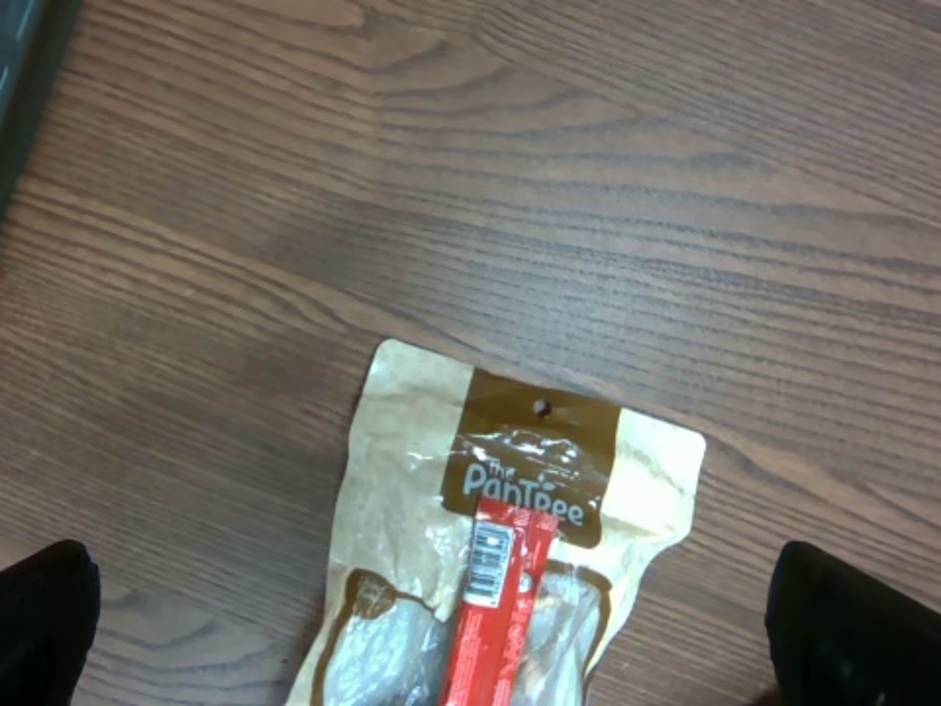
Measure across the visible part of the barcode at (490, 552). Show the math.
Real span ≈ 3.2 cm
Edge pixels: (481, 604), (495, 525)
Span in pixels = sqrt((495 - 481)^2 + (604 - 525)^2) = 80 px
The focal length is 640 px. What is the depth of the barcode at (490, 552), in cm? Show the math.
Depth = focal length * real span / span in pixels = 640 * 3.2 / 80 = 25.6 cm
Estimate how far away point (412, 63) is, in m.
0.284
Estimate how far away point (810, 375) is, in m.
0.289
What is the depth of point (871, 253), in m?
0.288
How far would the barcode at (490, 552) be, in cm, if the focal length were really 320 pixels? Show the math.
Depth = focal length * real span / span in pixels = 320 * 3.2 / 80 = 12.8 cm
